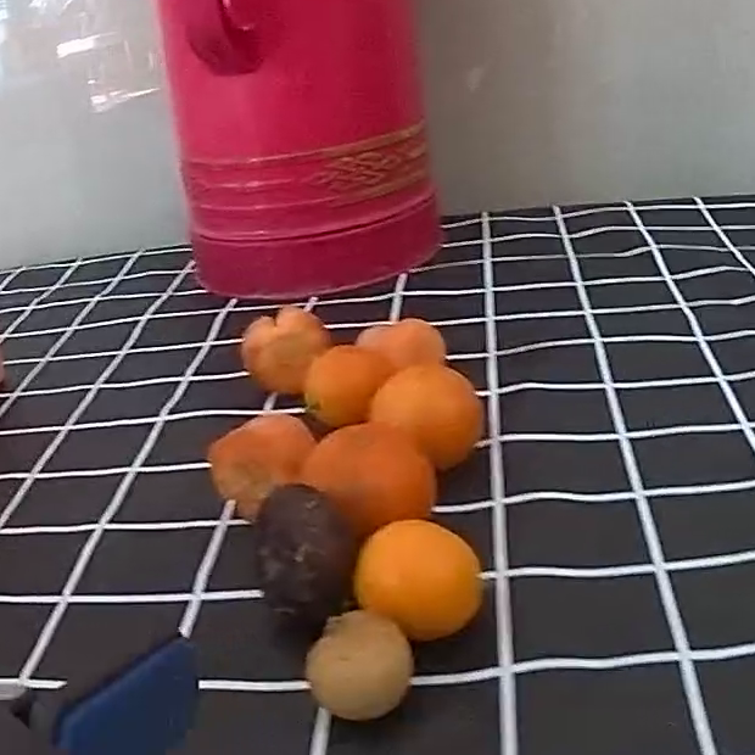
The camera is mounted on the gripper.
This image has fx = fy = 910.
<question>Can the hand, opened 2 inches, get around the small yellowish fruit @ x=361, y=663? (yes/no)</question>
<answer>yes</answer>
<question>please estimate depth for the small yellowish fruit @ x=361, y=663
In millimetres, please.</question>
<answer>204 millimetres</answer>
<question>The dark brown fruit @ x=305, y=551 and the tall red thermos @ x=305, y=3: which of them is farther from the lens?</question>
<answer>the tall red thermos</answer>
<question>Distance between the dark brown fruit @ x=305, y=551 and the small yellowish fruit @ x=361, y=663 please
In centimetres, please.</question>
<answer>3.6 centimetres</answer>
